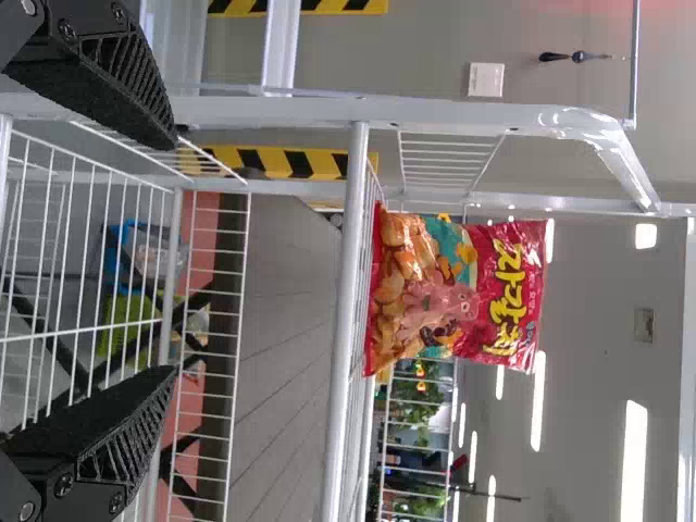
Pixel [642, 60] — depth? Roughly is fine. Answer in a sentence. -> The camera is separated from pixel [642, 60] by 144 cm.
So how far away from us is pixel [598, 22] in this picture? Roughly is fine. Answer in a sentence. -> Pixel [598, 22] is at a depth of 148 cm.
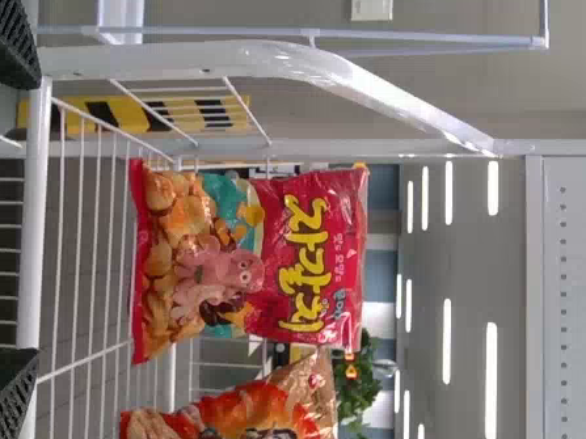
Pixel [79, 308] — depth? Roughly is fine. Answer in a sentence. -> The camera is separated from pixel [79, 308] by 68 cm.
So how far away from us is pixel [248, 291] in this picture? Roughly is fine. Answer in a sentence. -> Pixel [248, 291] is at a depth of 44 cm.
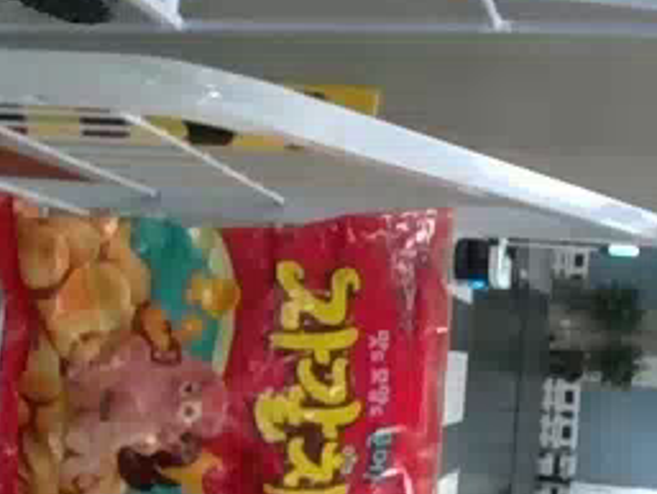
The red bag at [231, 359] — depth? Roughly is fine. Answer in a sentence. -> The camera is separated from the red bag at [231, 359] by 50 cm.
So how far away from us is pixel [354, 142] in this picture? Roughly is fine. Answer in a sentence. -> Pixel [354, 142] is at a depth of 37 cm.
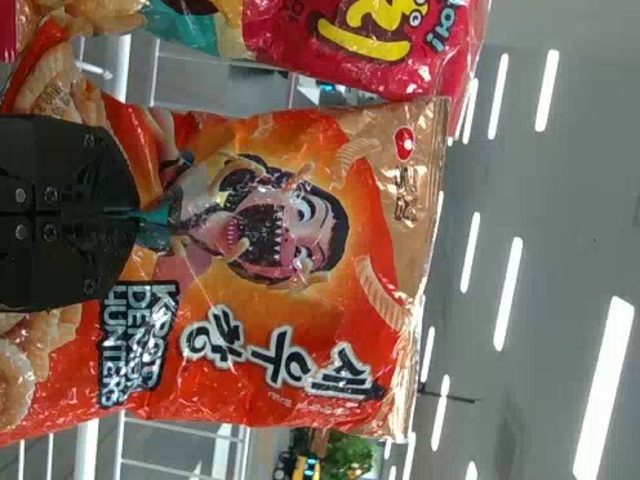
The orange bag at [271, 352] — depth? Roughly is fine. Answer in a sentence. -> The camera is separated from the orange bag at [271, 352] by 22 cm.
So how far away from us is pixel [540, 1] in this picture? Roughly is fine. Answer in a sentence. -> Pixel [540, 1] is at a depth of 138 cm.
